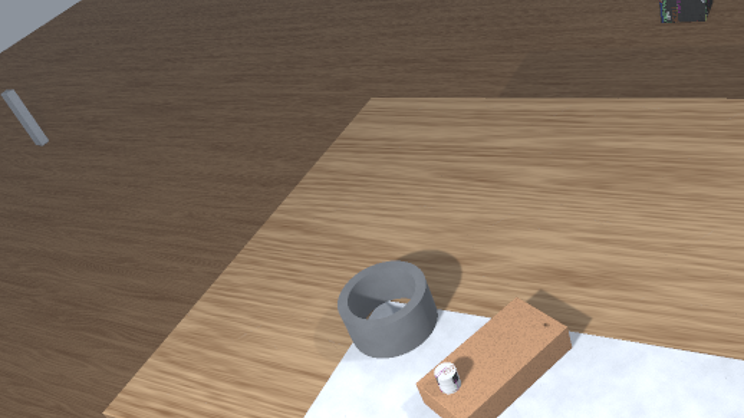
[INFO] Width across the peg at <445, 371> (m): 0.021
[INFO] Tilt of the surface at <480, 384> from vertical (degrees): 90
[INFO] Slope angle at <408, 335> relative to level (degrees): 90
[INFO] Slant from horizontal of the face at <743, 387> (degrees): 0
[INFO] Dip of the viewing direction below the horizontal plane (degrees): 34
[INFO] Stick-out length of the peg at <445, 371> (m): 0.020
